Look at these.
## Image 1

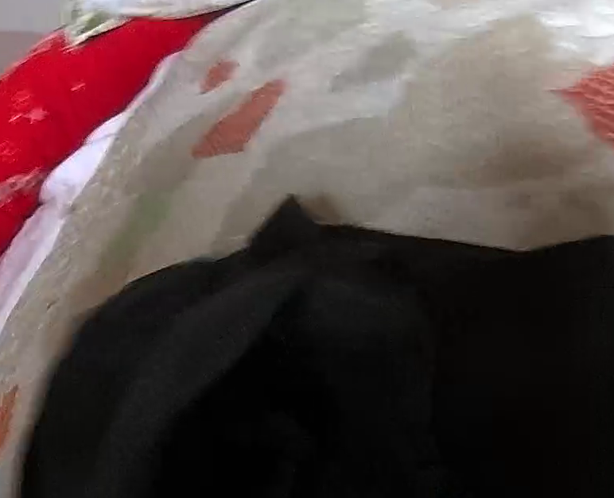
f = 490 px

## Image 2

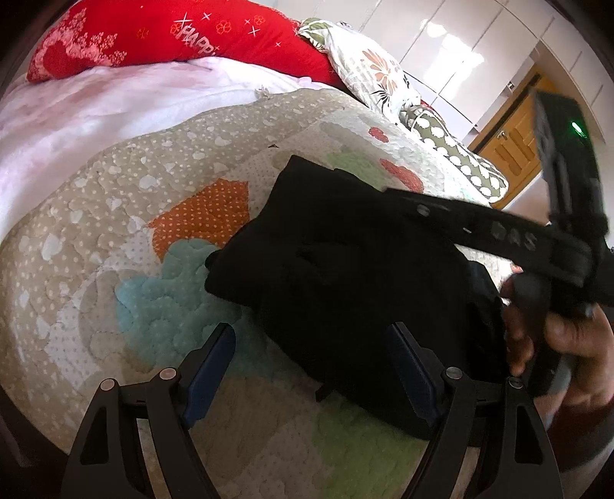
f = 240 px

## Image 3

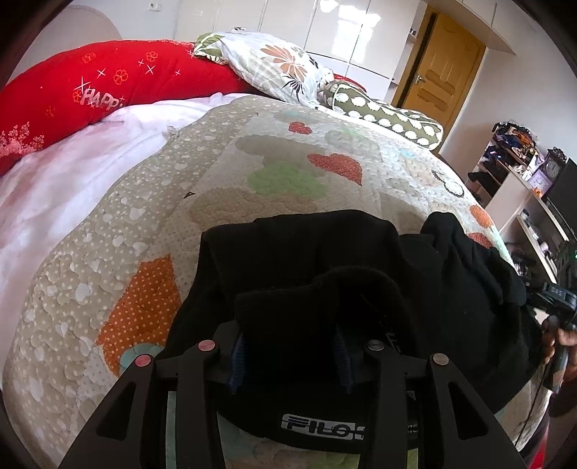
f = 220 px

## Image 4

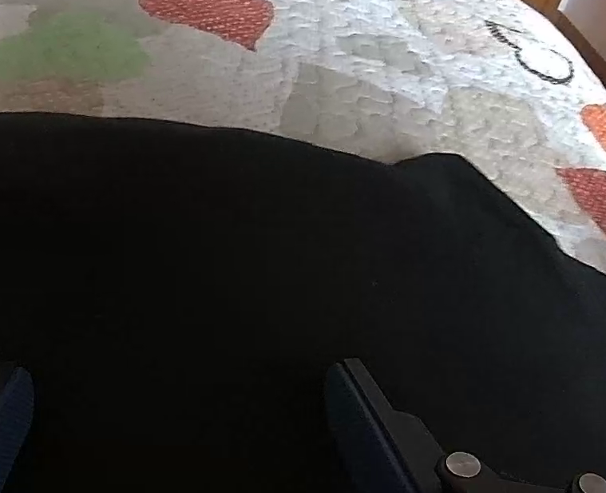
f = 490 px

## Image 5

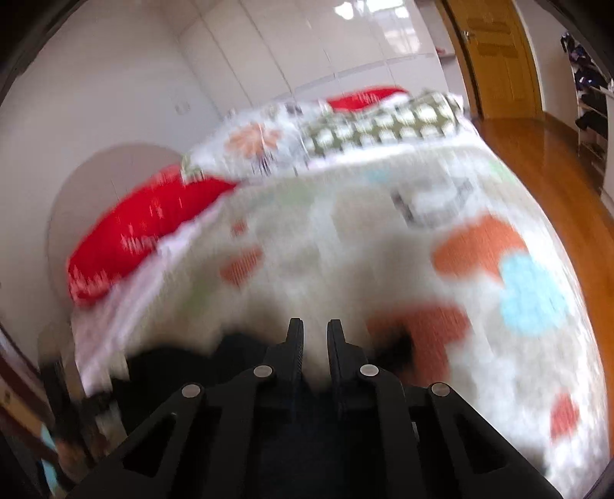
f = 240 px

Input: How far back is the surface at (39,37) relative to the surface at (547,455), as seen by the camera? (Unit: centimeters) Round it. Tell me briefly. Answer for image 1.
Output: 159 cm.
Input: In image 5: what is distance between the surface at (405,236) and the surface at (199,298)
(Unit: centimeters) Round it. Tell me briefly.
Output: Just about 34 cm.
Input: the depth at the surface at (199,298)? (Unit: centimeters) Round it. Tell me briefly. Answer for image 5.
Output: Around 38 cm.
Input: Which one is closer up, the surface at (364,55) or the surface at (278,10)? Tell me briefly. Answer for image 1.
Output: The surface at (364,55) is closest.
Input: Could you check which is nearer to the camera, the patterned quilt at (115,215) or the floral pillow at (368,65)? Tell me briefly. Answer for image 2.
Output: The nearer one is the patterned quilt.
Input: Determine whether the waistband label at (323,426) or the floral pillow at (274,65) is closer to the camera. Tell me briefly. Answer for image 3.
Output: The waistband label is nearer the lens.
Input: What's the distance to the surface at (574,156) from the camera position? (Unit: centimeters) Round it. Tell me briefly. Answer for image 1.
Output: It's 16 cm away.
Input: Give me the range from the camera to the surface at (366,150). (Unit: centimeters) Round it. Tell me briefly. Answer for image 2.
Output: About 37 cm.
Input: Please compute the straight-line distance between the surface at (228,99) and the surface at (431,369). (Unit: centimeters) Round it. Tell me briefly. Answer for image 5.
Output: Estimated: 252 cm.
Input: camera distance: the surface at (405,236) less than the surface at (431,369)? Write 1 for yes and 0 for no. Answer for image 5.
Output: 0
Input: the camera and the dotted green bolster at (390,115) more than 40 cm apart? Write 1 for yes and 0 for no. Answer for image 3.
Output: 1
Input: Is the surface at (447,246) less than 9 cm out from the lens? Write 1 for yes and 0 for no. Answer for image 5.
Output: 0
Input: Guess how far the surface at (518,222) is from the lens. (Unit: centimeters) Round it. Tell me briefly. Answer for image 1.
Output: It's about 16 cm away.
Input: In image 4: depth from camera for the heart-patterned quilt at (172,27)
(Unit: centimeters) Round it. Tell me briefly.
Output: The depth is 29 cm.
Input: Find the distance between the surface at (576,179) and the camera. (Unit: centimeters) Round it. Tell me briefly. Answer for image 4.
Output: Estimated at 32 cm.
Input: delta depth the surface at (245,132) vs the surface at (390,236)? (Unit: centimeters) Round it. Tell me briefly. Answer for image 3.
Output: About 17 cm.
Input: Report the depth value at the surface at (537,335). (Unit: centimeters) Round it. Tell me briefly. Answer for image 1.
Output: Roughly 12 cm from the viewpoint.
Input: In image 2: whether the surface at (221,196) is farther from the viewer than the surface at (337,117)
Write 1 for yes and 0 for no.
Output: 0
